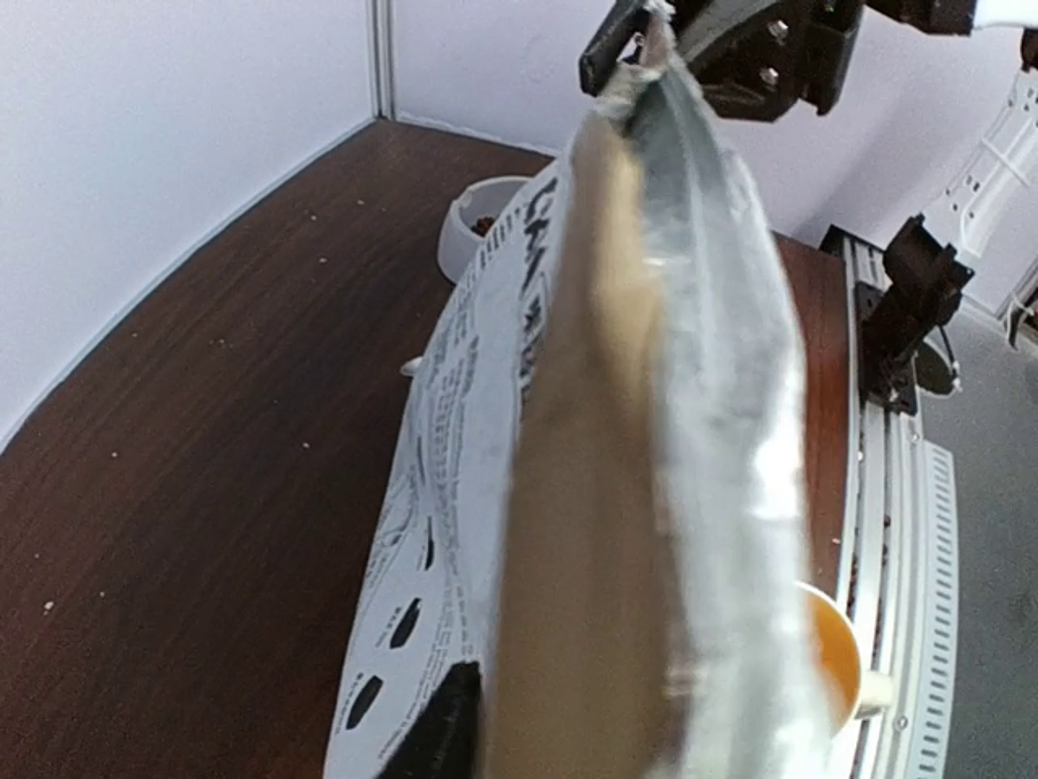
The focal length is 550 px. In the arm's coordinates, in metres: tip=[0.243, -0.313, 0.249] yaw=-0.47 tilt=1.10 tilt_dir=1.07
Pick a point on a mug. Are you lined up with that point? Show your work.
Mug: pixel (860, 690)
Going straight down, the gripper lands at: (513, 749)
Offset right in the picture: about 0.158 m
Offset up in the picture: about 0.006 m
Picture right, in the arm's axes = (cos(yaw), sin(yaw)) = (cos(-0.47), sin(-0.47)) = (0.892, -0.453)
Picture up, in the arm's axes = (-sin(yaw), cos(yaw)) = (0.453, 0.892)
Move = offset right * picture right + offset up * picture up = 0.158 * (0.892, -0.453) + 0.006 * (0.453, 0.892) = (0.144, -0.066) m
Goal = tip + move = (0.243, -0.313) + (0.144, -0.066) = (0.387, -0.379) m
Length of the move = sqrt(0.144^2 + (-0.066)^2) = 0.158 m
Lined up (within 0.02 m)? 0.158 >= 0.02, so no
